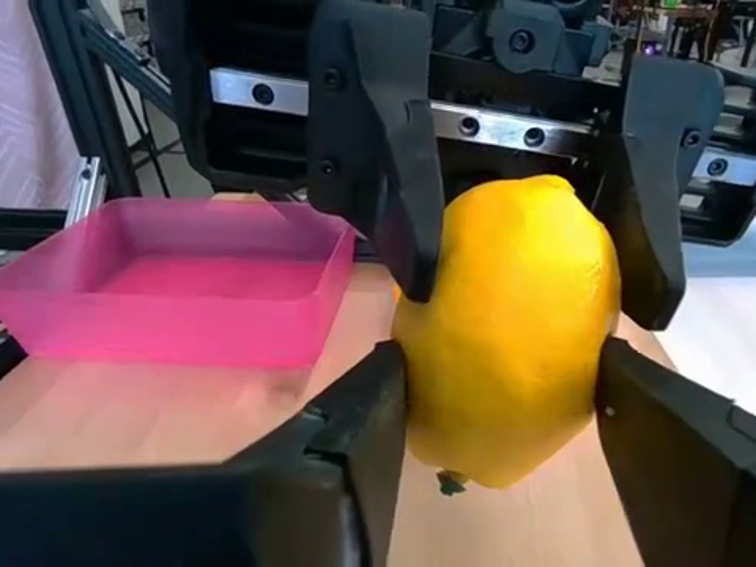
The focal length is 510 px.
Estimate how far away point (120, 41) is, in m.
0.454
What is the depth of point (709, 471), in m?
0.064
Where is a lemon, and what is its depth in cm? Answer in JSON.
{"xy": [506, 329], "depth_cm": 9.2}
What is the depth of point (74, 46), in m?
0.439
